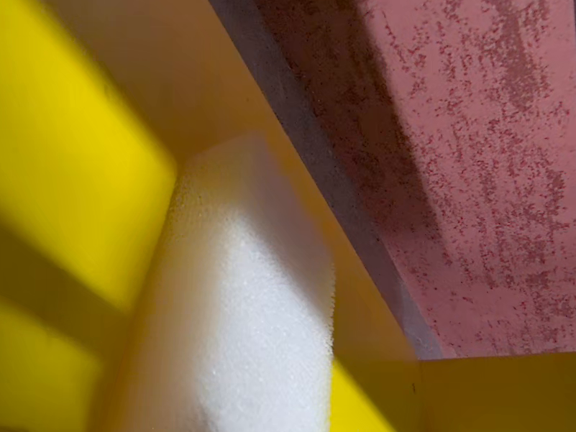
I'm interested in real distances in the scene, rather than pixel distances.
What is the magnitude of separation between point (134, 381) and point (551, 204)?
1.488 ft

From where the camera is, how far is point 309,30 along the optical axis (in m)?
0.352

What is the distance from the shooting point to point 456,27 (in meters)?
0.353

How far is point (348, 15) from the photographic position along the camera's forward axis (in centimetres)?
34.5

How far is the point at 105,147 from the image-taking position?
0.414 ft

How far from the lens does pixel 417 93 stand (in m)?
0.394

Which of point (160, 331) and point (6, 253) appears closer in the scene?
point (6, 253)

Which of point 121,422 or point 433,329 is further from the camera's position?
point 433,329

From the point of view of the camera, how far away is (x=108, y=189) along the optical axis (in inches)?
4.87

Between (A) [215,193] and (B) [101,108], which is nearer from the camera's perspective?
(B) [101,108]

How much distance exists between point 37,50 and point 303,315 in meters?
0.120

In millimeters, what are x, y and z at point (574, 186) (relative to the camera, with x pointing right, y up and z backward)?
(223, 21, -469)

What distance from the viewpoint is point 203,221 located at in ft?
0.483

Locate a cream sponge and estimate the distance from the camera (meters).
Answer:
(229, 345), 0.134 meters

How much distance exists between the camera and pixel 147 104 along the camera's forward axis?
14.9cm

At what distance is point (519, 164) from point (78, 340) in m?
0.417

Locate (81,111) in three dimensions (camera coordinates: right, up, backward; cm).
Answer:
(-5.4, 2.6, -12.0)

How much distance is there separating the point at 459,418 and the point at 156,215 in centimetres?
36.1
